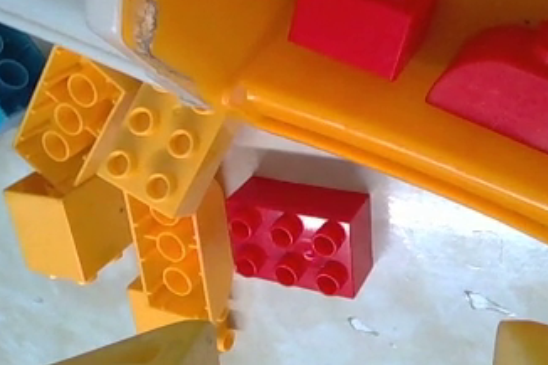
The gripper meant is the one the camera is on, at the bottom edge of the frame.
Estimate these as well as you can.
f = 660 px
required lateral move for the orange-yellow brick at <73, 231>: Left.
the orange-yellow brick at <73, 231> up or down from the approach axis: Down.
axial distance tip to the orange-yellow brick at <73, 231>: 0.140 metres.
